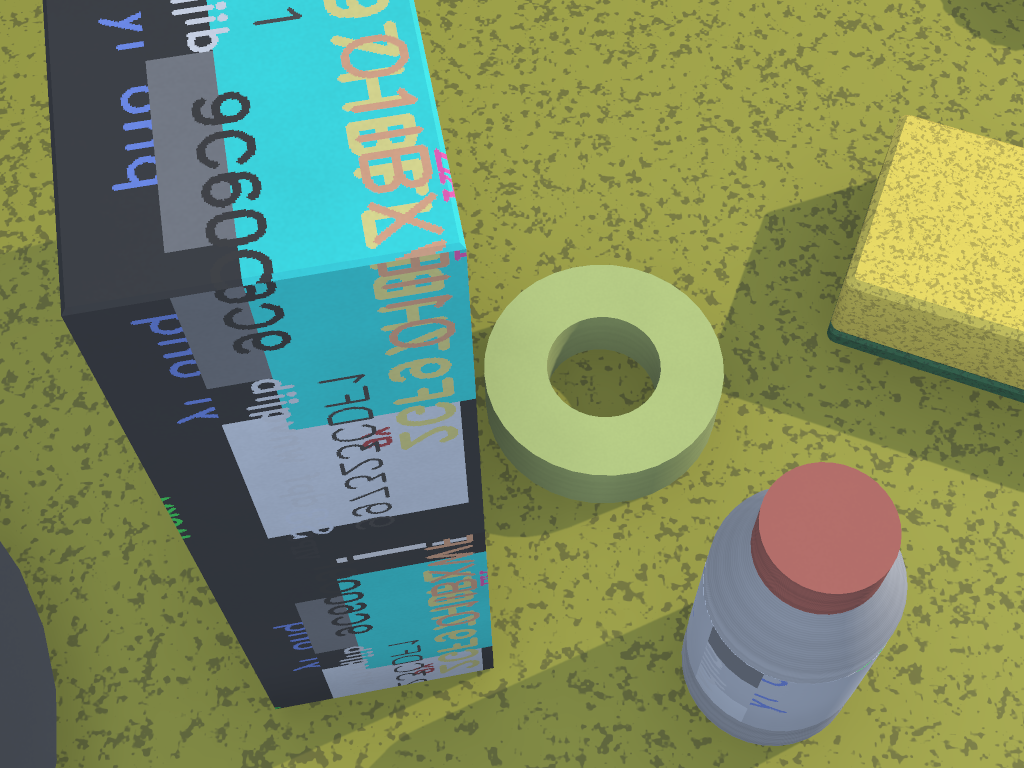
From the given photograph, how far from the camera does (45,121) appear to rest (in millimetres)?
485

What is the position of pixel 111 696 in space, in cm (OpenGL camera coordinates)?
(-10.6, -8.3, -39.6)

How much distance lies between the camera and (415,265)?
0.717 feet

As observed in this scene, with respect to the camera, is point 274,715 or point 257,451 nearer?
point 257,451

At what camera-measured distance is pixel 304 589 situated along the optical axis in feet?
1.06

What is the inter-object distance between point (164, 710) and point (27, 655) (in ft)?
0.12

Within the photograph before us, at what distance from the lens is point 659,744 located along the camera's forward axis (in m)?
0.39

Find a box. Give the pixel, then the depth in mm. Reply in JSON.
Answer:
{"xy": [282, 319], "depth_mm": 224}

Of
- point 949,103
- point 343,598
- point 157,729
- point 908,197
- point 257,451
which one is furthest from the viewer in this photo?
point 949,103

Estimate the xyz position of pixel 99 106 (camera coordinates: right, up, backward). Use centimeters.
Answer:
(-6.3, 4.2, -22.9)

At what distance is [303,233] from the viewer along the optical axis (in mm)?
218

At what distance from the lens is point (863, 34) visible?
1.637ft

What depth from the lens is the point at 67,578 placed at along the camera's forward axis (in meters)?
0.41

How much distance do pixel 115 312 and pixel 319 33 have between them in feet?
0.18

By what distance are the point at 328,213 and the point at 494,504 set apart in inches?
8.32

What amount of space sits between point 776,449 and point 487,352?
0.09 m

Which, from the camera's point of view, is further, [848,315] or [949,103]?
[949,103]

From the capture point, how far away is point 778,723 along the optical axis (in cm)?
36.9
